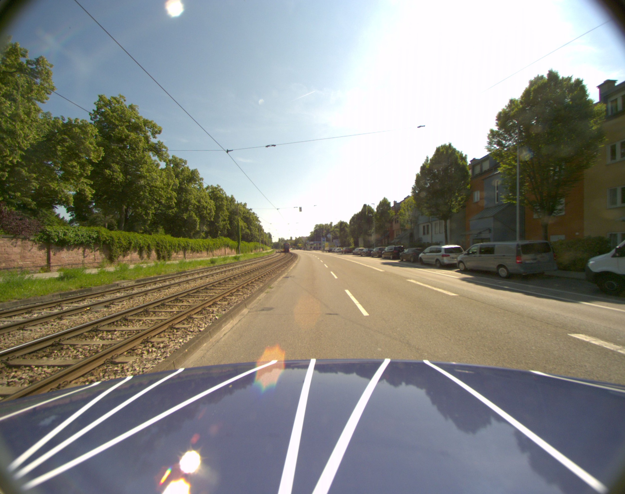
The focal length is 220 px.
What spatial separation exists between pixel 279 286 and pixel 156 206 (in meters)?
30.4

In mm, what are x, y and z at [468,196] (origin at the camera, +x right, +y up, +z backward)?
(15369, 5239, -21856)

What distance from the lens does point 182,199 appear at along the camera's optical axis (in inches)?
1310

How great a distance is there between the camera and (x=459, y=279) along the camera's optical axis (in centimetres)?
1135

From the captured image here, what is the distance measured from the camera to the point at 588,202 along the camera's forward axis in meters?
14.4

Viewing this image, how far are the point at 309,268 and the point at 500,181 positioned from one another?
19.1m

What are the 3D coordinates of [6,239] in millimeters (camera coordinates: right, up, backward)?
(-15759, 502, -11251)

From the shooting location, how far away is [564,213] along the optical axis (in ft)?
52.0

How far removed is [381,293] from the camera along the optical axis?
7631mm

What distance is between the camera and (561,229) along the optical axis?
16.0 meters

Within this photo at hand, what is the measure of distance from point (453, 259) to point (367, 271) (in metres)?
7.35

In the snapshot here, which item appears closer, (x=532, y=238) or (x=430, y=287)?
(x=430, y=287)

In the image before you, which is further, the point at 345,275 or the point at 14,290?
the point at 345,275

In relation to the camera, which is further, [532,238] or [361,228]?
[361,228]

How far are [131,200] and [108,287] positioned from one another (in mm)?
17897

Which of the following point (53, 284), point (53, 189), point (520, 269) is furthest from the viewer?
point (53, 189)

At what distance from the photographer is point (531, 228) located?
18.2 meters

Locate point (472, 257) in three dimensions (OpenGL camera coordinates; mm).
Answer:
(9923, -475, -13685)

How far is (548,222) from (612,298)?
959 centimetres

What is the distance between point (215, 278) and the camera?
40.9ft

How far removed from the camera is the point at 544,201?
47.6 ft

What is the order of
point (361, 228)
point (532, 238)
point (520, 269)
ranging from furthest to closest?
point (361, 228) → point (532, 238) → point (520, 269)

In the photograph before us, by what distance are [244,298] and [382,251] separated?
92.0ft
